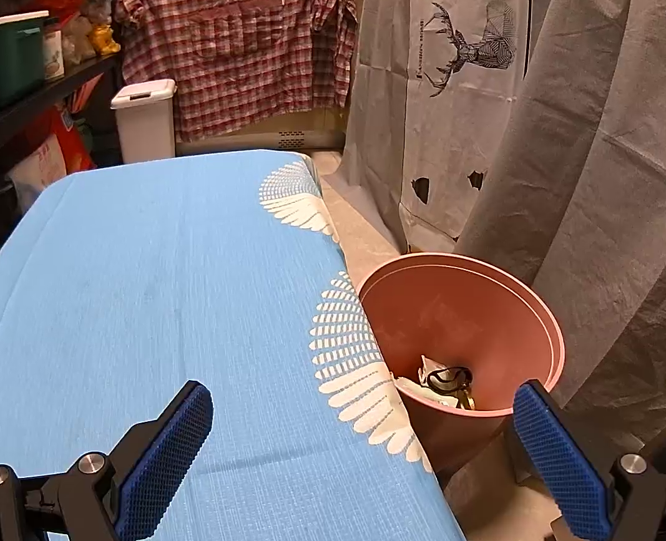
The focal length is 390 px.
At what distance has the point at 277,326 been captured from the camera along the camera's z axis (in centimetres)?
33.4

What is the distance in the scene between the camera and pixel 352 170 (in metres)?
1.237

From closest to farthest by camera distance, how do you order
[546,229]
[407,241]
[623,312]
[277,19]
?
1. [623,312]
2. [546,229]
3. [407,241]
4. [277,19]

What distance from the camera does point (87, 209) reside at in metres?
0.471

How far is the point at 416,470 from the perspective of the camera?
0.232 m

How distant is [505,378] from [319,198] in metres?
0.362

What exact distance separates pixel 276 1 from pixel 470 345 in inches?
47.25

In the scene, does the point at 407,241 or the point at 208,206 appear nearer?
the point at 208,206

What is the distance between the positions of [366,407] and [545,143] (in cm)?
40.1

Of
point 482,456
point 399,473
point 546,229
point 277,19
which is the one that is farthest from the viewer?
point 277,19

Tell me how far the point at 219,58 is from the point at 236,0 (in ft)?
0.696

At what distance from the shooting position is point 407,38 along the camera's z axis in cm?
71.5

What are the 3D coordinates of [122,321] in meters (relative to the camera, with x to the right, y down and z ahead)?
(-0.200, 0.047, 0.323)

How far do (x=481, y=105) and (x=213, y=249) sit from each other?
47.7cm

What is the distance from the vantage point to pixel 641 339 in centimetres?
30.9

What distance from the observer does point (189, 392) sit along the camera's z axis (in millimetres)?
102

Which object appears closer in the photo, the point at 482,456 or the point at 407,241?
the point at 482,456

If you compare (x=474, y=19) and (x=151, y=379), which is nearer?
(x=151, y=379)

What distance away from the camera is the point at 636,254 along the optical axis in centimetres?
32.7

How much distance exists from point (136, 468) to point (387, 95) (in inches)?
39.46

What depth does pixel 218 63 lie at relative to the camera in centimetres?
112.8

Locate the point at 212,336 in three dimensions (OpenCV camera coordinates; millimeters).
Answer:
(-105, 57, 319)

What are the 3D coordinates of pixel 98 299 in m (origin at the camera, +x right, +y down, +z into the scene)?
(-0.241, 0.028, 0.341)
